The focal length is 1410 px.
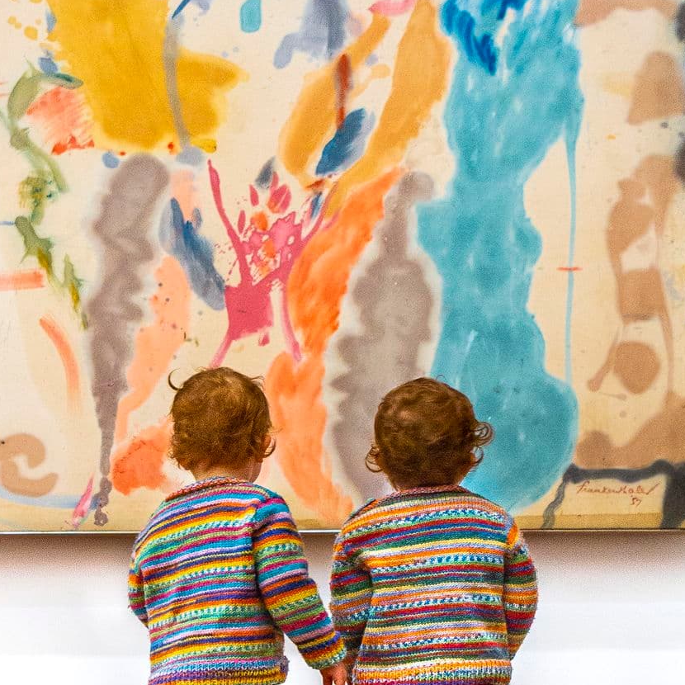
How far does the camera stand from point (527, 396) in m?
2.86

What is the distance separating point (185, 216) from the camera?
2869 mm

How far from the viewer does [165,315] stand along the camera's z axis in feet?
9.39

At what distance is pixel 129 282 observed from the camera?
286 cm

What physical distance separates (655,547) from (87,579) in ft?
3.83

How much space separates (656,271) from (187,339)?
961 millimetres

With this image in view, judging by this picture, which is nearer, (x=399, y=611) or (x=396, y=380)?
(x=399, y=611)

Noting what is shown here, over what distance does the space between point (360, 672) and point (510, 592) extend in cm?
29

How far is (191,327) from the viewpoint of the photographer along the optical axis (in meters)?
2.86

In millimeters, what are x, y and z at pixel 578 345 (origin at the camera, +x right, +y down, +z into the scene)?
(478, 6, 2877)

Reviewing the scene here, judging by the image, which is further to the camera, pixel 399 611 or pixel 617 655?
pixel 617 655

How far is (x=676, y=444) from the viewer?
2.87m

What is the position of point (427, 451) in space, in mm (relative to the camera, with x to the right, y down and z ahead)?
(141, 180, 2352)

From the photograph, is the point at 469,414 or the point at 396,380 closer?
the point at 469,414

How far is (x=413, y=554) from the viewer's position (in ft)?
7.61

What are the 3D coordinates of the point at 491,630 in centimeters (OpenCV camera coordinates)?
(24, 47, 233)

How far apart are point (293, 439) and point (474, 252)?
1.74ft

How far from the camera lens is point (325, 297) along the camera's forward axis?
2871mm

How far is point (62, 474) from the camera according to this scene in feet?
9.34

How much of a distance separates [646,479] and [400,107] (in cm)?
90

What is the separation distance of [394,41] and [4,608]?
4.64 ft
